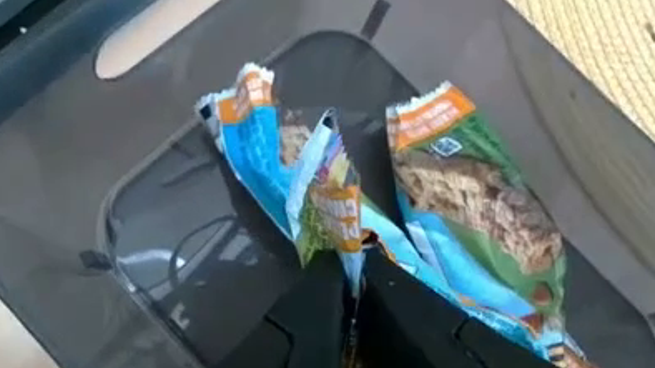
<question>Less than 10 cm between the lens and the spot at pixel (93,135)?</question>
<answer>No</answer>
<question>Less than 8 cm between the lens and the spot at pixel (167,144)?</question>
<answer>No</answer>
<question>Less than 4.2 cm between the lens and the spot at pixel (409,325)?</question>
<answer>No</answer>
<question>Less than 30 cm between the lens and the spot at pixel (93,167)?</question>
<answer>Yes</answer>
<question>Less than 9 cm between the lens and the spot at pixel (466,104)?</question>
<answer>No</answer>
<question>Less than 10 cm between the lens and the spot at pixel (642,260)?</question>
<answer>No</answer>
